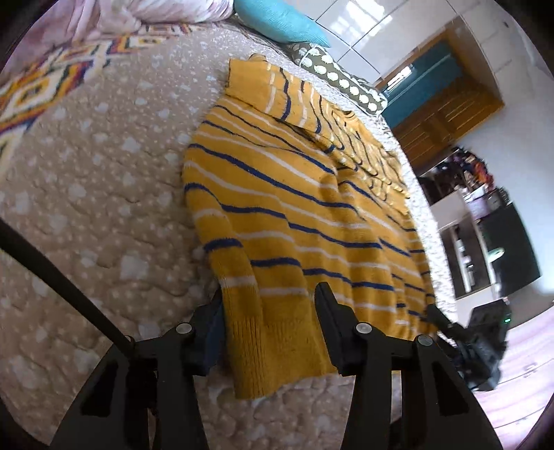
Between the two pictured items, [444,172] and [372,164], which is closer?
[372,164]

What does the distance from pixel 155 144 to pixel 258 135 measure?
0.334 ft

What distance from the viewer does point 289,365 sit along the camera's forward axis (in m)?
0.107

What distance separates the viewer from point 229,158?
15.8 centimetres

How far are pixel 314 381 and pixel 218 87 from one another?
1.064 feet

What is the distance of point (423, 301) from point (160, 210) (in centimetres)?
31.3

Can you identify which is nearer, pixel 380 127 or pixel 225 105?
pixel 225 105

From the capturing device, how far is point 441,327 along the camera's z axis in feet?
0.561

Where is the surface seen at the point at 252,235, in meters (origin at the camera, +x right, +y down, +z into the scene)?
(-0.015, 0.002, 0.138)

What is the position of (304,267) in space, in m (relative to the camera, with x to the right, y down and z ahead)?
(0.022, 0.026, 0.156)

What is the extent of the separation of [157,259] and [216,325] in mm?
53

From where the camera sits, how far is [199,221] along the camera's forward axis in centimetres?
11.9

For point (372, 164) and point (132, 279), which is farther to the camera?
point (372, 164)

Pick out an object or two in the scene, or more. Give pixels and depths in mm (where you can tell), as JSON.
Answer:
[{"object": "bright diamond-patterned blanket", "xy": [35, 90]}, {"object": "beige quilted bedspread", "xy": [103, 207], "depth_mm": 98}, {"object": "green patterned pillow", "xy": [339, 80], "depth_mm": 573}, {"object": "teal pillow", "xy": [280, 20]}, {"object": "yellow sweater", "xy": [294, 215], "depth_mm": 176}]

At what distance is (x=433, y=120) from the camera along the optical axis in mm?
2008

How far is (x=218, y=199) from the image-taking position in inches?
5.47

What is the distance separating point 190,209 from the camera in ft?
0.407

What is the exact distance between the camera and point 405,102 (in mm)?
2325
